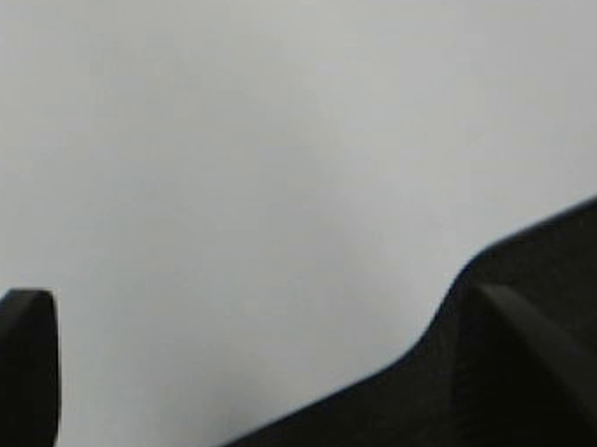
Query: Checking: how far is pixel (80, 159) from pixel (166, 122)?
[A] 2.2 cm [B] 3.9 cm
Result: B
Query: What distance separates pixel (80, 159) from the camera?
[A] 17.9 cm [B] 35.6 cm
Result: B
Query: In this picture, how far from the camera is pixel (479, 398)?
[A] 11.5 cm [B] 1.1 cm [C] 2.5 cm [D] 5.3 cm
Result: A
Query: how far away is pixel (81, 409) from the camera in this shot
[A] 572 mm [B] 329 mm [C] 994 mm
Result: B
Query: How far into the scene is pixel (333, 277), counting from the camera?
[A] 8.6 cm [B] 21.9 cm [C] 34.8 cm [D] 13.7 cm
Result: C
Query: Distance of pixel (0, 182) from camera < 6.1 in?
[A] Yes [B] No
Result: B
